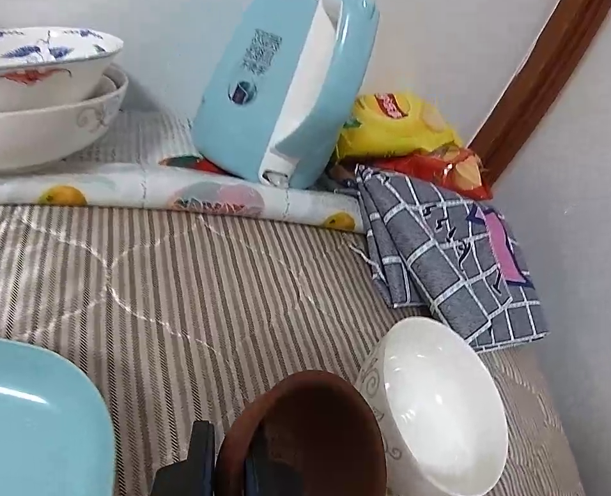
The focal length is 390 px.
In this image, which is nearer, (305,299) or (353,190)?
(305,299)

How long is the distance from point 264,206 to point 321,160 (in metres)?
0.094

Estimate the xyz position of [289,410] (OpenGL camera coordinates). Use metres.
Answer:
(-0.004, -0.054, -0.124)

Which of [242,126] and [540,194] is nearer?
[242,126]

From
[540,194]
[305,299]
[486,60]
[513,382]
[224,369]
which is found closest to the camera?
[224,369]

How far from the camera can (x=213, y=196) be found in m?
0.310

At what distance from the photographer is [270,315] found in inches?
10.89

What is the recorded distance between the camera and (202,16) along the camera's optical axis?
0.376 m

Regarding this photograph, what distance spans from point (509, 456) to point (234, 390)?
0.275m

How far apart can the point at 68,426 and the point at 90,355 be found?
56 millimetres

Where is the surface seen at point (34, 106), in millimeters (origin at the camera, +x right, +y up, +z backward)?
(-181, 114, -220)

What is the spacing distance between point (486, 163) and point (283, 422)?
26.35 inches

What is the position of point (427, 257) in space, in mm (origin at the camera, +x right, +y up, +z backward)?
(106, -5, -331)

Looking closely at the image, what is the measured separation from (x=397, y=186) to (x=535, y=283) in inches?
14.84

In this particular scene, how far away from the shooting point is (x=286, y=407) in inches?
4.84

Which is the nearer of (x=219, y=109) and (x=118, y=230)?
(x=118, y=230)

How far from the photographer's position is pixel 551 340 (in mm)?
534

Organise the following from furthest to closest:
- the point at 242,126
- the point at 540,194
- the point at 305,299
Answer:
the point at 540,194 → the point at 242,126 → the point at 305,299

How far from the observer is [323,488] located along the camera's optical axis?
0.117m

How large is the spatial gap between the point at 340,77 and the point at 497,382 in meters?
0.322

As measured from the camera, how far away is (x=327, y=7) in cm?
27.8

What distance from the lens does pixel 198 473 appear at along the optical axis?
0.077 m

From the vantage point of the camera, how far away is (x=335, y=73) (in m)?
0.268
